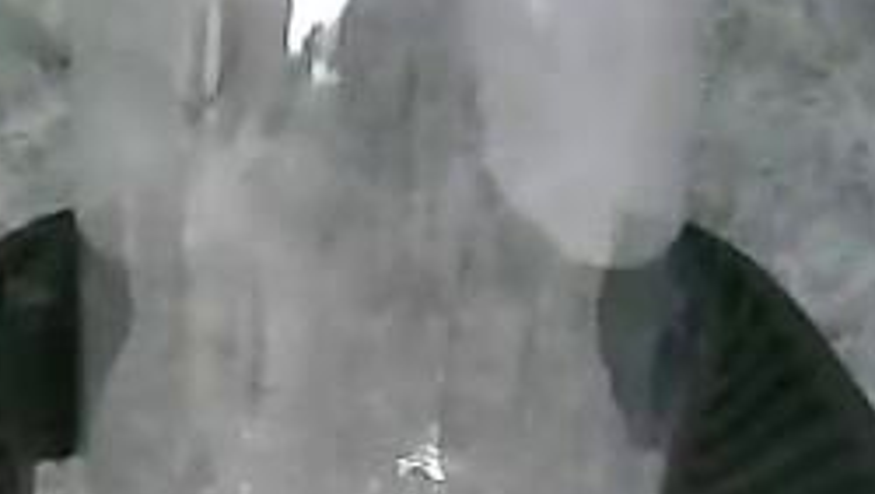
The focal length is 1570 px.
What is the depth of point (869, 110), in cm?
13.5
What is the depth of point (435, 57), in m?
0.122
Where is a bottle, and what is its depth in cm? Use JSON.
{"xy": [386, 54], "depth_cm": 12.1}
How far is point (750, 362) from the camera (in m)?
0.111
